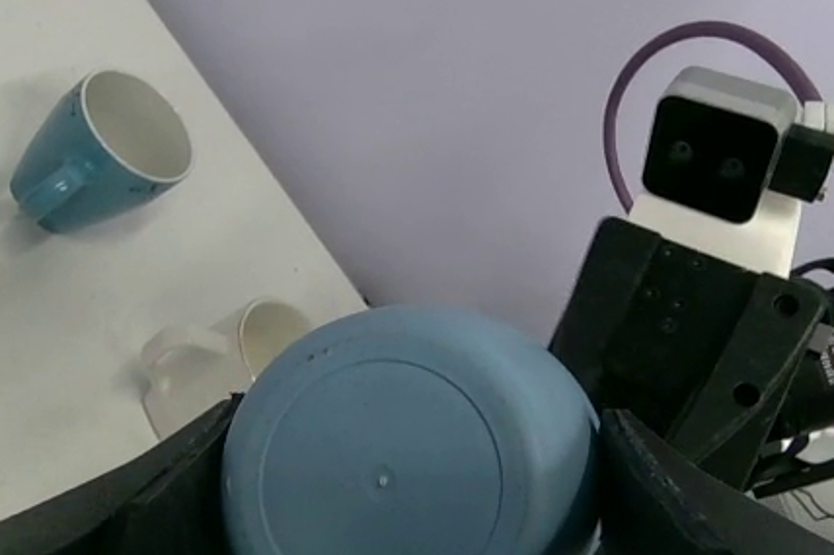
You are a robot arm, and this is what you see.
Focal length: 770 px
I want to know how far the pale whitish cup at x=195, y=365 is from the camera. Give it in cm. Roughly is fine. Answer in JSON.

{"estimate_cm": 48}

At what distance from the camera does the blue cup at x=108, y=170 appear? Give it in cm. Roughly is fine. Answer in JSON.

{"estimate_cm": 46}

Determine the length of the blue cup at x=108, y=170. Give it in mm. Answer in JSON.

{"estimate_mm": 114}

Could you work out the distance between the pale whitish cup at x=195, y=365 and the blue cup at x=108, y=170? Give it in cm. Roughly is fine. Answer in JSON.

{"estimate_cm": 13}

